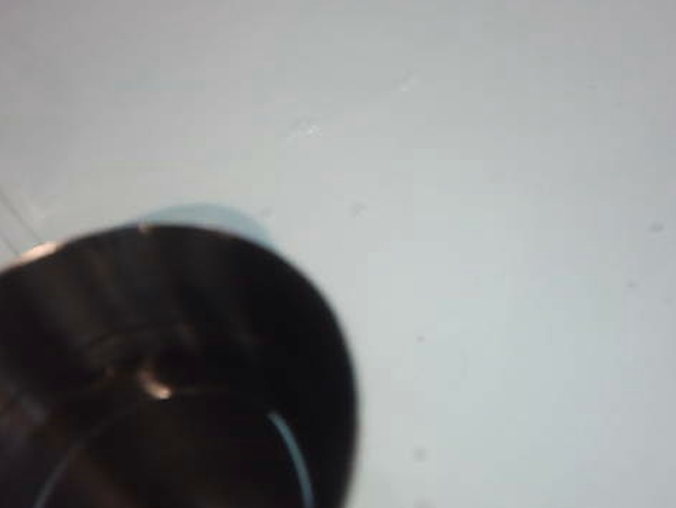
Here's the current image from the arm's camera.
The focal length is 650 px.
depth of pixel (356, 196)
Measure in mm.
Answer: 241
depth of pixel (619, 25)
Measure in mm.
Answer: 281
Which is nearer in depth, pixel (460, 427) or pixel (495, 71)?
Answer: pixel (460, 427)
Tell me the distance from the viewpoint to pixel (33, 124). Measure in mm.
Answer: 314
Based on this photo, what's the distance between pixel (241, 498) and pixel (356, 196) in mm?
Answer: 115
